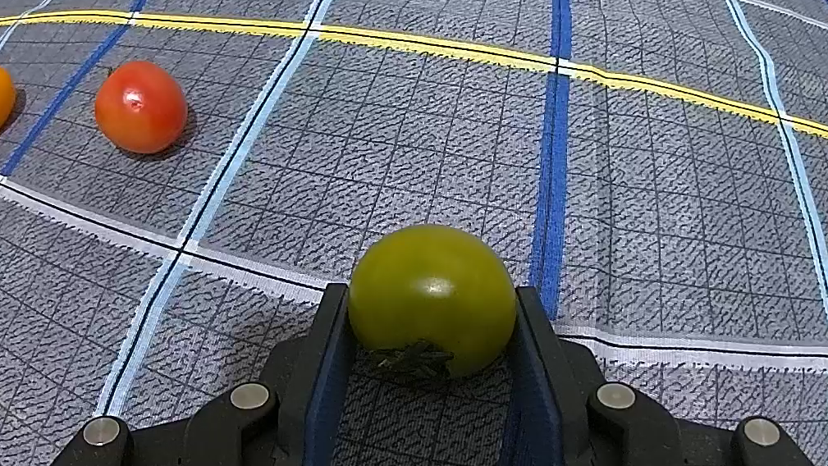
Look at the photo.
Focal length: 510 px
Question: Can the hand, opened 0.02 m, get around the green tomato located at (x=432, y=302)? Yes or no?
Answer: No

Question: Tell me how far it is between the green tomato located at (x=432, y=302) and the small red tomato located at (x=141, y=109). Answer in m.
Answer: About 0.116 m

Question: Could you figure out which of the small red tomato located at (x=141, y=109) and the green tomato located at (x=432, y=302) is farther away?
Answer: The small red tomato

